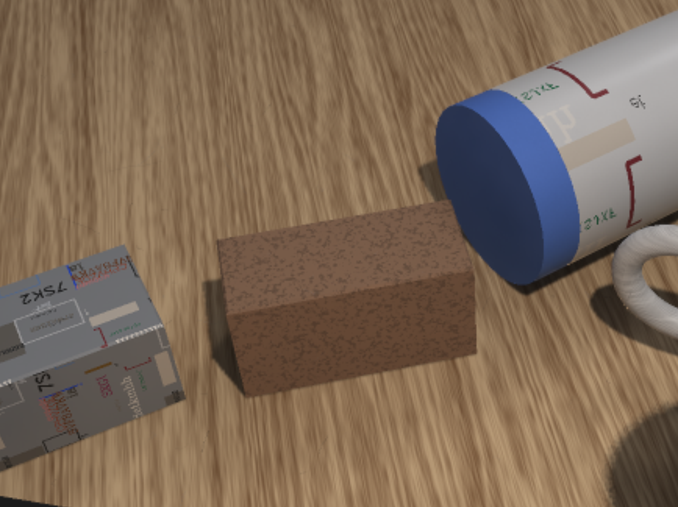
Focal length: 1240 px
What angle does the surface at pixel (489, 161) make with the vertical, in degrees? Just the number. 0
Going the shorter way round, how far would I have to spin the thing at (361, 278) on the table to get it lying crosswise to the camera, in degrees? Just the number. 9
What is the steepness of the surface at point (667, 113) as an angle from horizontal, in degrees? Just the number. 43
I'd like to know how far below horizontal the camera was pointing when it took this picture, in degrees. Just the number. 43
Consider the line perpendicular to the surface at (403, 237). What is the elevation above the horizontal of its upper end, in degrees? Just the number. 90
